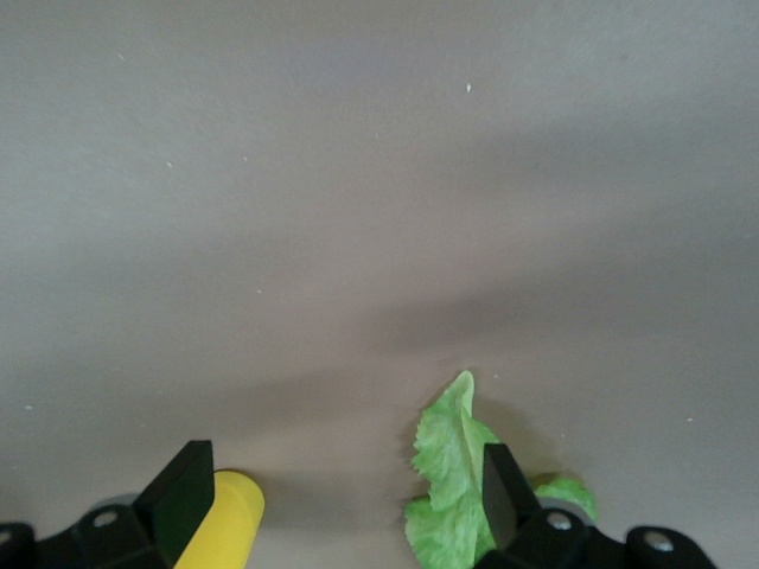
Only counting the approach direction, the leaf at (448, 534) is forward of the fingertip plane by 0.11 m.
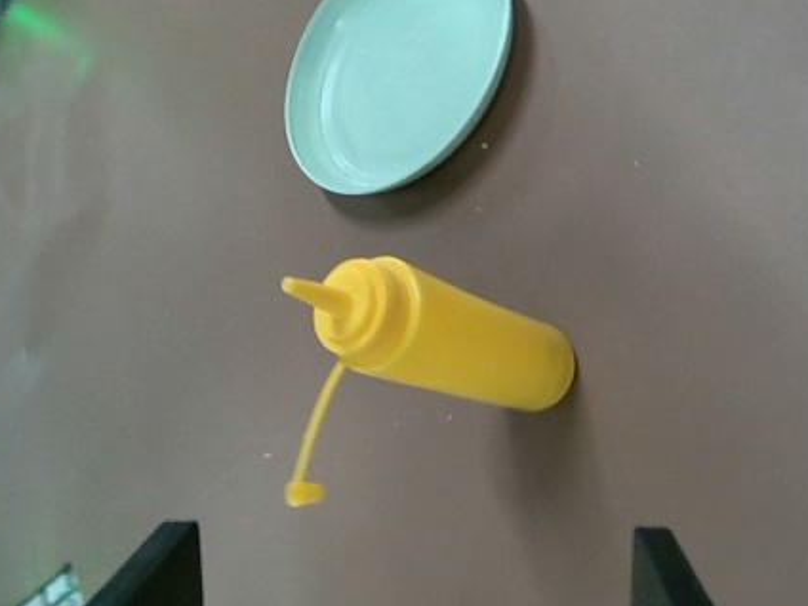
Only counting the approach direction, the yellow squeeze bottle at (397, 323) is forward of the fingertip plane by 0.12 m.
